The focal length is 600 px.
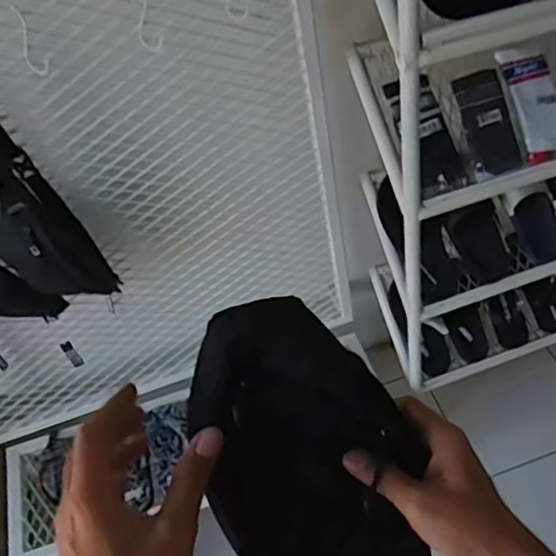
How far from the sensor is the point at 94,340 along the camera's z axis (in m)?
1.422

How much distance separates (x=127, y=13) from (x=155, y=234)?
407 mm

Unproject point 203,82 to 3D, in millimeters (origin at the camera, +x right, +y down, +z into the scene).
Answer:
(-116, -324, 1104)

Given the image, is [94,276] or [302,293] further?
[302,293]

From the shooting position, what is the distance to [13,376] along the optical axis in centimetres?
141.7

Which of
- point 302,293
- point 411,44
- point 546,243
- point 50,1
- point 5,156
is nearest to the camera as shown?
point 411,44

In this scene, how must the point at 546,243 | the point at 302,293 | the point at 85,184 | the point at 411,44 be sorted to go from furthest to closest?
the point at 302,293, the point at 546,243, the point at 85,184, the point at 411,44

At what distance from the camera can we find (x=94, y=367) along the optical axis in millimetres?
1462

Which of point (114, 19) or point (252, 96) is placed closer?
point (114, 19)

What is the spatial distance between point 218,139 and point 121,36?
23.0 centimetres

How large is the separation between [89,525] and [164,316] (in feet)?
3.599

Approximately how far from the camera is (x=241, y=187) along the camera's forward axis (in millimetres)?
1263

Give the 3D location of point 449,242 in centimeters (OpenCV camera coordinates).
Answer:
(37.7, -7.5, 128.7)

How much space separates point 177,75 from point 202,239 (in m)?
0.341

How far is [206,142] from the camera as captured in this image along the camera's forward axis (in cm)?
118.8

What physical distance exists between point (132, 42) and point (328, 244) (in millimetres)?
565

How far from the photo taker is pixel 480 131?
3.607 ft

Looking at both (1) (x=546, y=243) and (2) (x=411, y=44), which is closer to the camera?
(2) (x=411, y=44)

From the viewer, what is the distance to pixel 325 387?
403mm

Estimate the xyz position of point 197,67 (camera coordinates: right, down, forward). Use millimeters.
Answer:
(-124, -340, 1084)

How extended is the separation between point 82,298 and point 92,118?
0.408 metres

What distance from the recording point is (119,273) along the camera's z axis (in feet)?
4.337

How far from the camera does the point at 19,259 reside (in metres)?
1.167
